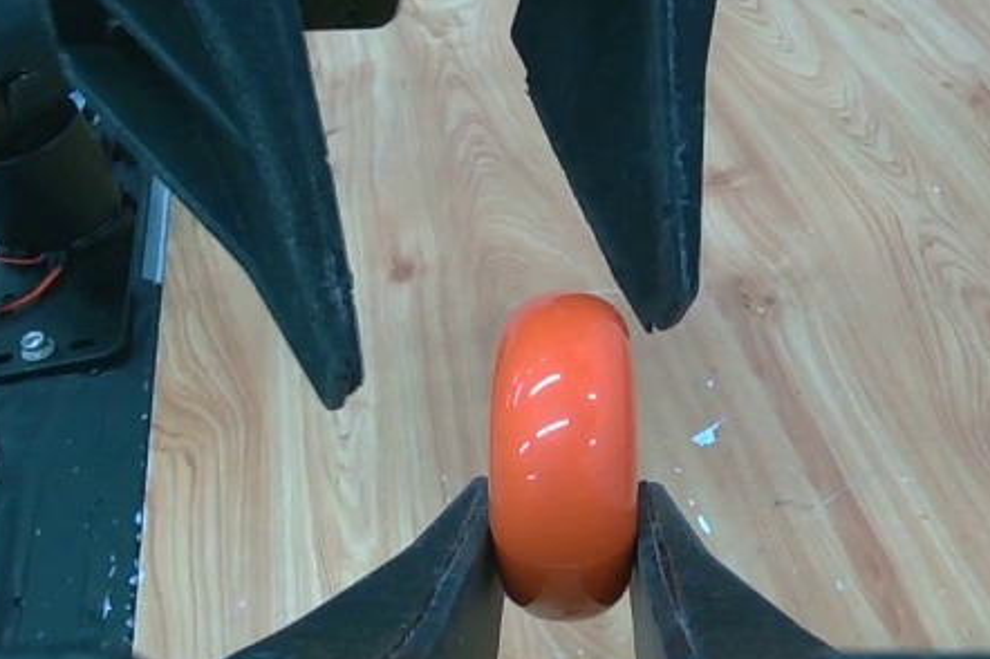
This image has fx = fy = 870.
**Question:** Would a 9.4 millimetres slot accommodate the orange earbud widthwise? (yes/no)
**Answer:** No

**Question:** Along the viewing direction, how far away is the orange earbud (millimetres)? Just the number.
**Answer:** 118

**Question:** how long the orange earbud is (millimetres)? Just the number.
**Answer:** 46

